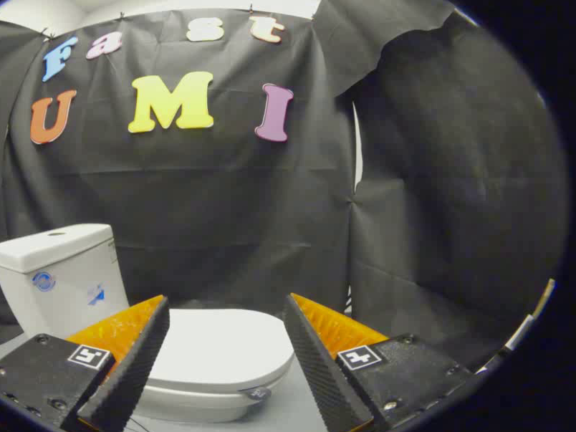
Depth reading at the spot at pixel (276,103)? Somewhere near 957mm.
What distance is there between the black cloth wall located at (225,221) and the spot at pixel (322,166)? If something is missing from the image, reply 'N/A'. The distance is about 534mm.
